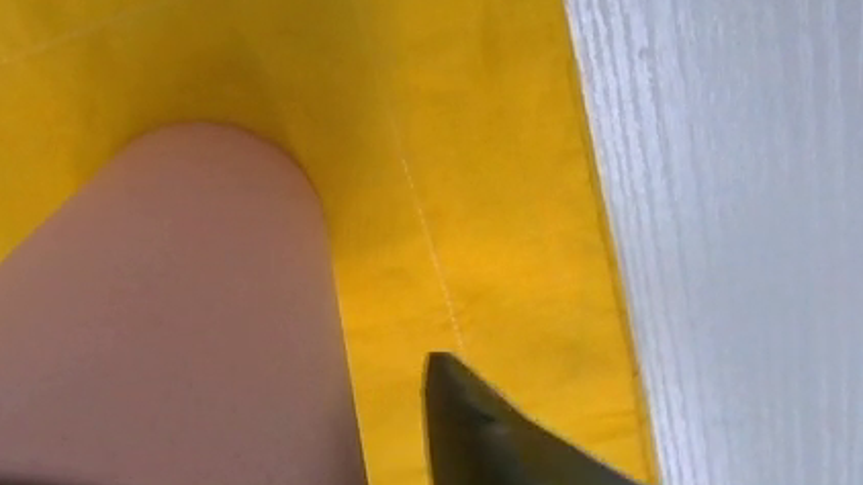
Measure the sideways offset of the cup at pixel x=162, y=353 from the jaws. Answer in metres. left 0.016
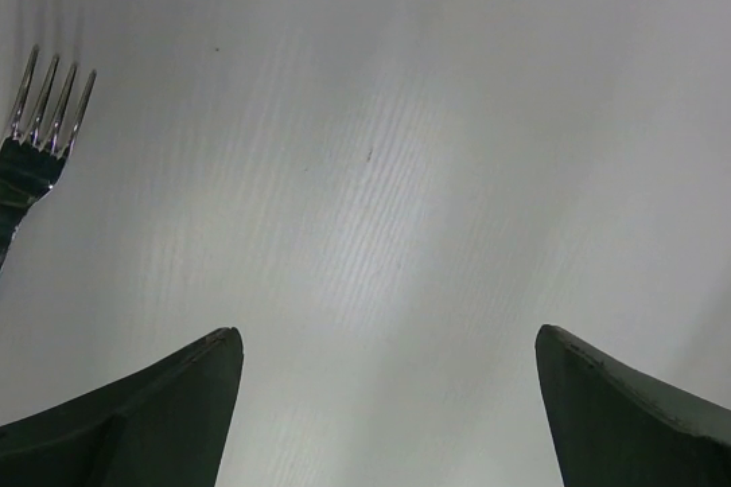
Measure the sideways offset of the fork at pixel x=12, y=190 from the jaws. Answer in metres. left 0.157
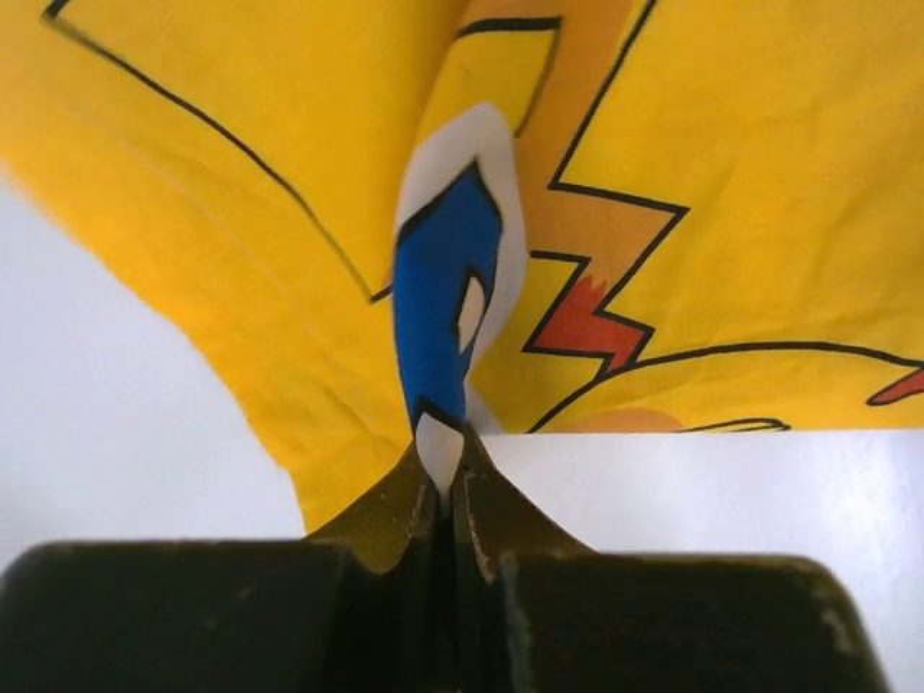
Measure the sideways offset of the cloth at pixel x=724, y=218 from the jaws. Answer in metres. right 0.063
